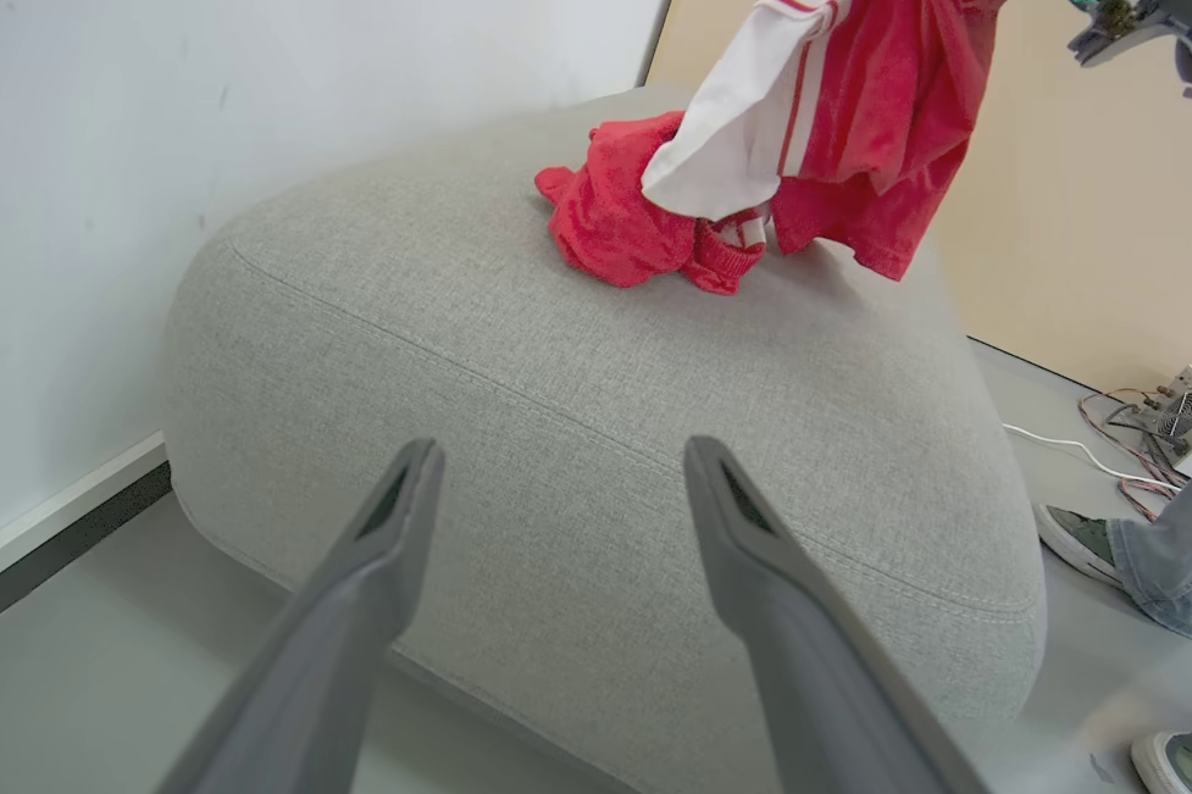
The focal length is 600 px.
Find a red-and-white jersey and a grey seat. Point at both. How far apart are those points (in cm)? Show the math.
Red-and-white jersey: at (842, 90), depth ≈ 30.9 cm
Grey seat: at (500, 310), depth ≈ 32.5 cm
Difference across the image ≈ 21.3 cm
Depth difference = 32.5 − 30.9 = 1.6 cm
Distance = √(difference across the image² + depth difference²) = √(21.3² + 1.6²) = 21.4 cm
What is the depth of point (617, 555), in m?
0.288
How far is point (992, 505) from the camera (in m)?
0.307
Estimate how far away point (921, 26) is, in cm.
28.6
